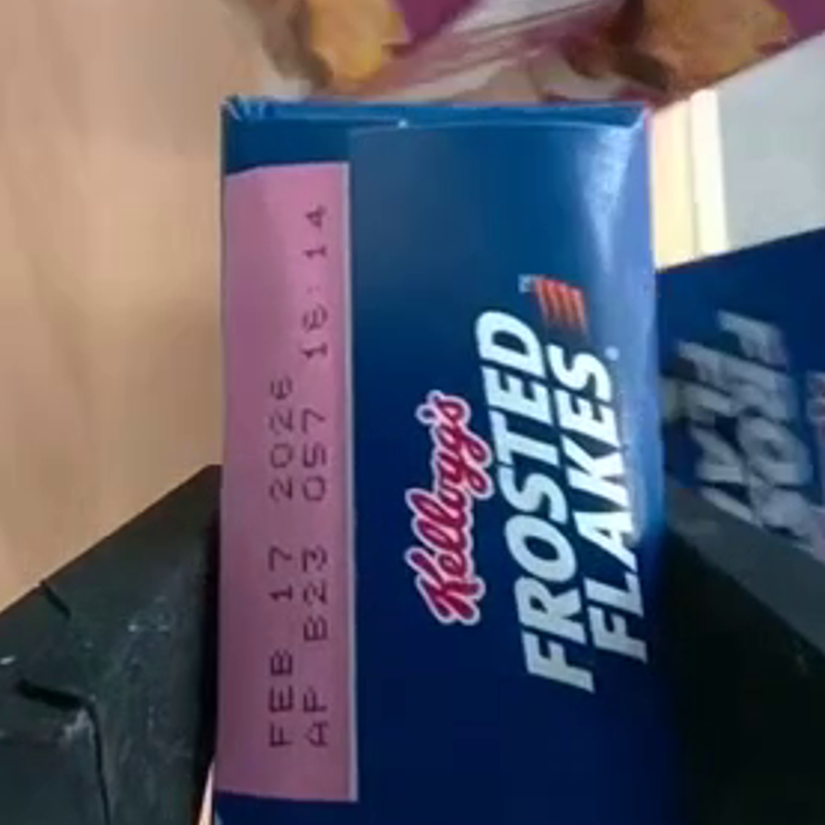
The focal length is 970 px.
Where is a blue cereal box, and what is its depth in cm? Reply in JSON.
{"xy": [448, 743], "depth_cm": 8.1}
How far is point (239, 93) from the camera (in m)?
0.22
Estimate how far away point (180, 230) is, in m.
0.21
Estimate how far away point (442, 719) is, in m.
0.08
